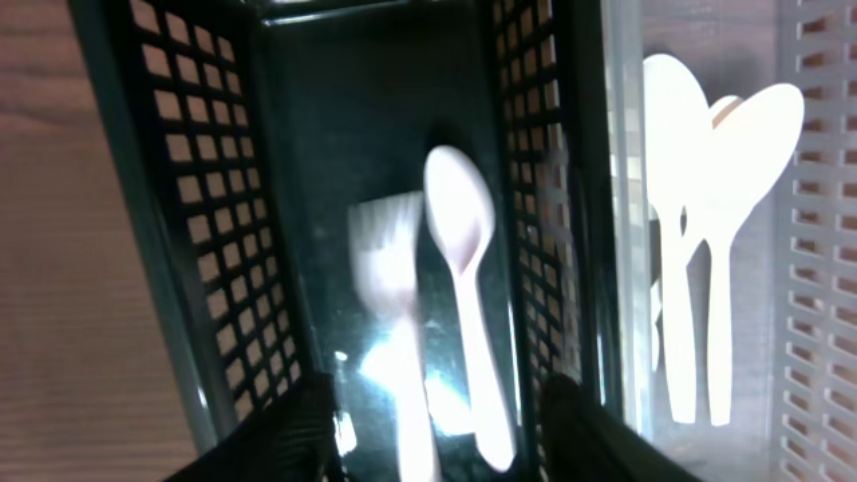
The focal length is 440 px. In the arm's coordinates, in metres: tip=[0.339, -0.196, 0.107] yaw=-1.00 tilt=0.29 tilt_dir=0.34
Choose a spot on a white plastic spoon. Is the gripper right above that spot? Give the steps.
White plastic spoon: at (754, 139)
Going straight down, the gripper lands at: (414, 273)
Error right in the picture: about 0.142 m
Error up in the picture: about 0.061 m
Picture right, in the arm's axes = (cos(yaw), sin(yaw)) = (cos(-1.00), sin(-1.00)) = (0.540, -0.841)
Picture up, in the arm's axes = (-sin(yaw), cos(yaw)) = (0.841, 0.540)
Move = error right * picture right + error up * picture up = 0.142 * (0.540, -0.841) + 0.061 * (0.841, 0.540) = (0.128, -0.086) m
Goal = tip + move = (0.339, -0.196) + (0.128, -0.086) = (0.467, -0.282) m
Length of the move = sqrt(0.128^2 + (-0.086)^2) = 0.154 m
Lined up (within 0.02 m)? 0.154 >= 0.02, so no
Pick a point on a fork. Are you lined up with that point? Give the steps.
Fork: at (384, 218)
Going straight down, the gripper lands at: (414, 273)
Error right in the picture: about -0.013 m
Error up in the picture: about 0.025 m
Picture right, in the arm's axes = (cos(yaw), sin(yaw)) = (cos(-1.00), sin(-1.00)) = (0.540, -0.841)
Picture up, in the arm's axes = (-sin(yaw), cos(yaw)) = (0.841, 0.540)
Move = error right * picture right + error up * picture up = -0.013 * (0.540, -0.841) + 0.025 * (0.841, 0.540) = (0.014, 0.024) m
Goal = tip + move = (0.339, -0.196) + (0.014, 0.024) = (0.353, -0.172) m
Length of the move = sqrt(0.014^2 + 0.024^2) = 0.028 m
Lined up (within 0.02 m)? 0.028 >= 0.02, so no
